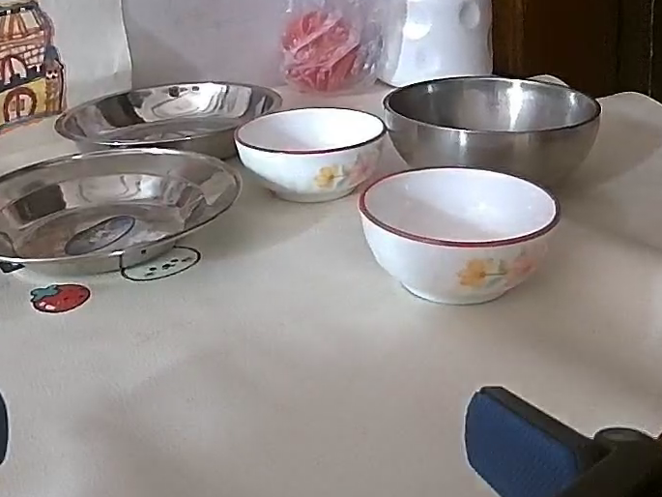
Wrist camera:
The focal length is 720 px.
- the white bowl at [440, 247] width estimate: 7.8 cm.
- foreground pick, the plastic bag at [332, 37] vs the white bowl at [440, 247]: The white bowl.
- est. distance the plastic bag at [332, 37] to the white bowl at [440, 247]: 39.0 cm.
